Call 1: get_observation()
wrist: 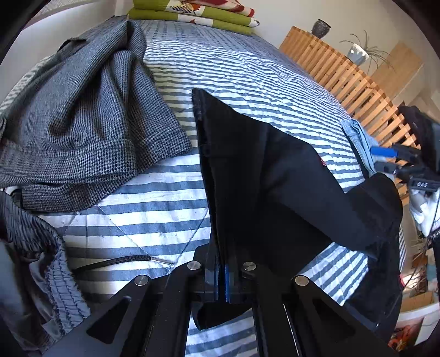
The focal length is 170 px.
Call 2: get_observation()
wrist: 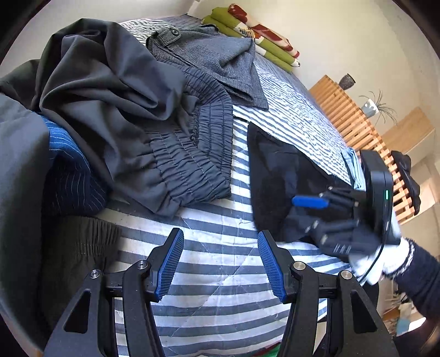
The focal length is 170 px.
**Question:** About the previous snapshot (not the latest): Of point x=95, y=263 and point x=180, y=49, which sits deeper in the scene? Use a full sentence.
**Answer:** Of point x=95, y=263 and point x=180, y=49, the camera is farther from point x=180, y=49.

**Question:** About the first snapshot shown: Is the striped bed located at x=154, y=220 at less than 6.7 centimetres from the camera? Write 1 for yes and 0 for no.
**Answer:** 0

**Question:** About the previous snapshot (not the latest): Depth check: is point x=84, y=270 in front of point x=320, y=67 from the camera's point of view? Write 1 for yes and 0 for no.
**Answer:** 1

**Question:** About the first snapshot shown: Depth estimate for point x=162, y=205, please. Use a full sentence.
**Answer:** The picture puts point x=162, y=205 at a depth of 15.8 centimetres.

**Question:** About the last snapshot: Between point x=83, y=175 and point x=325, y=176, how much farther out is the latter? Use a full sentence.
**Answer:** Point x=325, y=176 sits deeper in the scene than point x=83, y=175, by 29.7 centimetres.

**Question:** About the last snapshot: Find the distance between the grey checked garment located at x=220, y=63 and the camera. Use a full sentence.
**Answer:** The camera sees the grey checked garment located at x=220, y=63 at a depth of 27.2 centimetres.

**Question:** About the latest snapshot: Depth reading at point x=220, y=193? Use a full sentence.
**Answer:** The camera's distance to point x=220, y=193 comes out to 16.8 centimetres.

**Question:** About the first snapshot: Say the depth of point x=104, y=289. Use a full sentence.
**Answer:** Point x=104, y=289 lies at roughly 10.4 centimetres from the camera.

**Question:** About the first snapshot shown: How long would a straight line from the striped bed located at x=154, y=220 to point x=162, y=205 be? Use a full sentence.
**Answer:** The 3D distance between the striped bed located at x=154, y=220 and point x=162, y=205 comes to 1.6 centimetres.

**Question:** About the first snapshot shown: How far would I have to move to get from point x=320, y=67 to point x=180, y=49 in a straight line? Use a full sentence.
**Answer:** Between point x=320, y=67 and point x=180, y=49, the distance is 90.6 centimetres.

